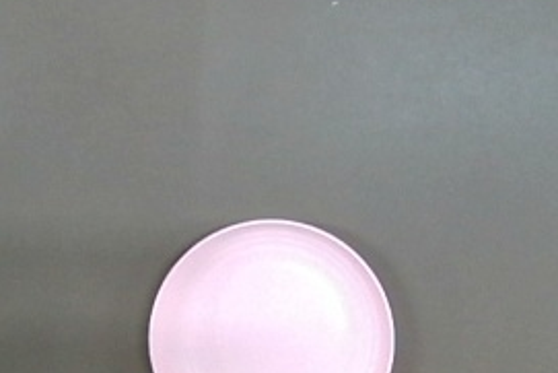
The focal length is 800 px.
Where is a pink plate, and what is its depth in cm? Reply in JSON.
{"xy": [268, 332], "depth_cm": 65.4}
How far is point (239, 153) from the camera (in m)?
0.654
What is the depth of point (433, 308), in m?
0.660
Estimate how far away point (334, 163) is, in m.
0.653
